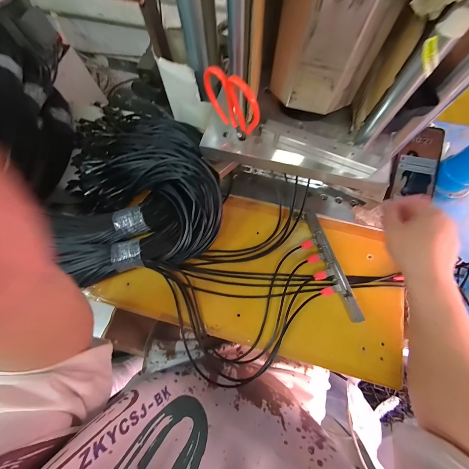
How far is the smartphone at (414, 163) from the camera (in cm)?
40.9
